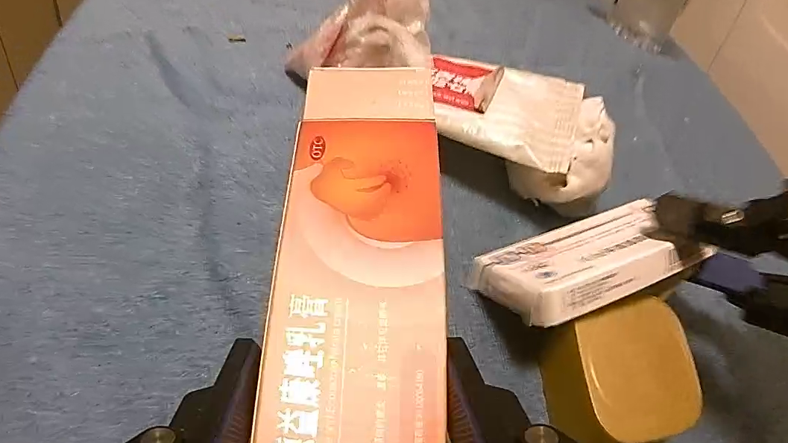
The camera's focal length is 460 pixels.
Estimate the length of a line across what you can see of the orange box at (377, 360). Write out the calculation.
True span: about 4.2 cm
Edges: (263, 353), (445, 365)
Apparent span = sqrt((445 - 263)^2 + (365 - 353)^2) = 182 px
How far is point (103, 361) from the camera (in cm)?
14.9
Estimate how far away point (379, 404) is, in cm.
9.6
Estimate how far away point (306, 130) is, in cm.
14.4
